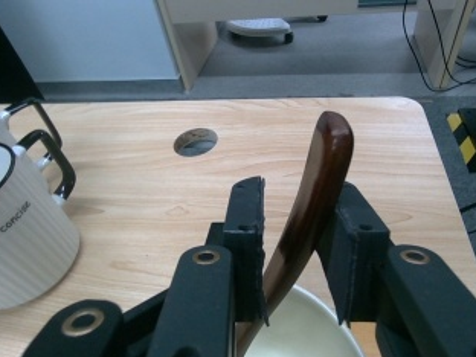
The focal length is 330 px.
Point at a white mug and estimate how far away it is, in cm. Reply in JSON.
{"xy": [8, 232], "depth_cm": 21.0}
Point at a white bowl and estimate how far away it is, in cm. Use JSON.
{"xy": [305, 339], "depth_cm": 17.5}
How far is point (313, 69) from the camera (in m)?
1.599
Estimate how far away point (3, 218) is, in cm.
20.6
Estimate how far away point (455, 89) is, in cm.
141.6
